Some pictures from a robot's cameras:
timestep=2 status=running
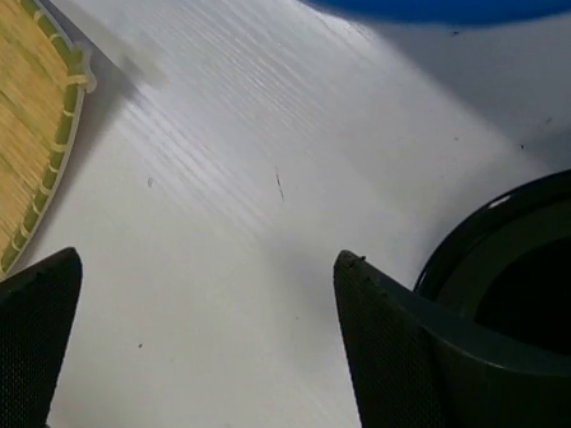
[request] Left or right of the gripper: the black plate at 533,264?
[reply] right
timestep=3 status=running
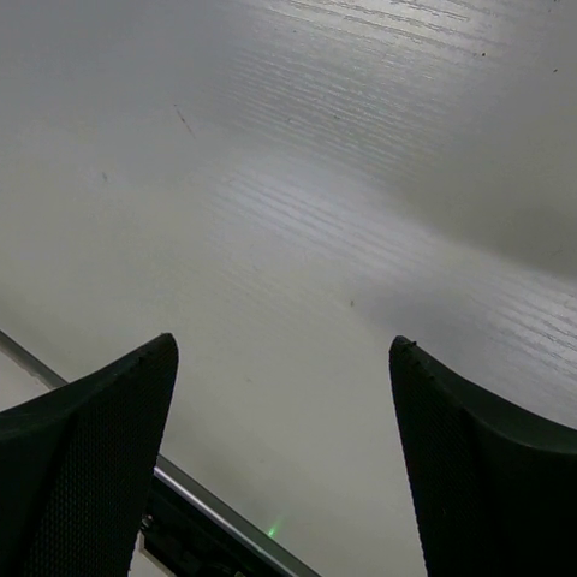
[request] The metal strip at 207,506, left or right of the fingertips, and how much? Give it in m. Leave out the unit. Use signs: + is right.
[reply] -0.060
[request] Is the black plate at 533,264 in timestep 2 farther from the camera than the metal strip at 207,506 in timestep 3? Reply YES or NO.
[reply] NO
